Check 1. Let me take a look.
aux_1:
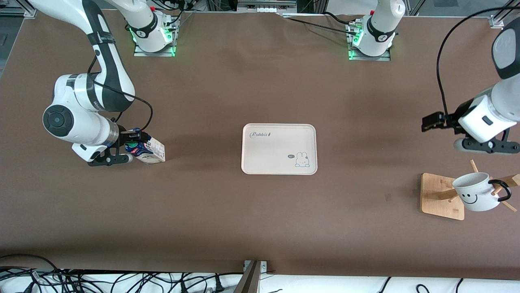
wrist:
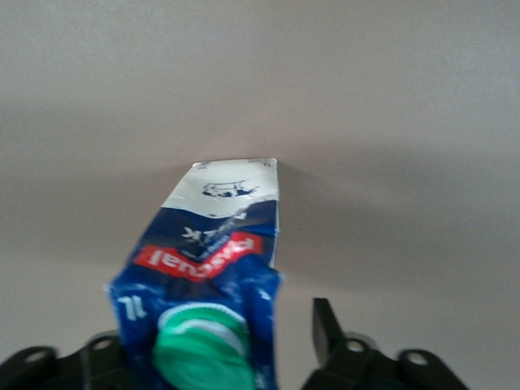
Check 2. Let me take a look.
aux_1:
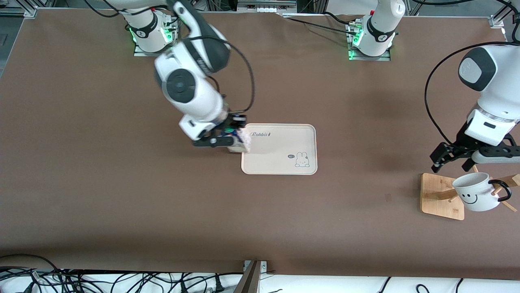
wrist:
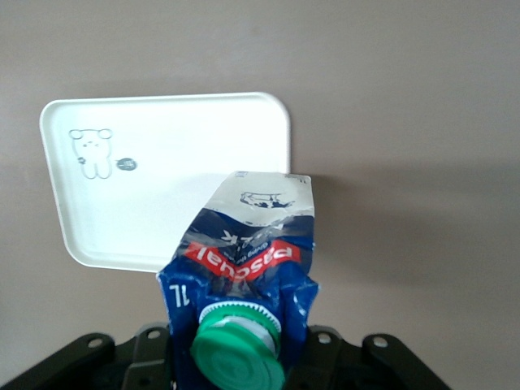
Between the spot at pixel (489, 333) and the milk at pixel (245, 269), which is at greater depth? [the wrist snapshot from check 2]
the spot at pixel (489, 333)
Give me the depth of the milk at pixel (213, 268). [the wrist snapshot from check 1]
121 mm
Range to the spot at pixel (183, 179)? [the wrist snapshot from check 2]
367 mm
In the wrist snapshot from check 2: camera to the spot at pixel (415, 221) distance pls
337 mm
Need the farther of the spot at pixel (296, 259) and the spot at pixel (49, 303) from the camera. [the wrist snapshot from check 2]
the spot at pixel (49, 303)
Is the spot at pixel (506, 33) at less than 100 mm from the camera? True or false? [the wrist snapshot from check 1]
false
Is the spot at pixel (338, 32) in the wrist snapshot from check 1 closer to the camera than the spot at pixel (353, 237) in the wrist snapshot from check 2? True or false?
true
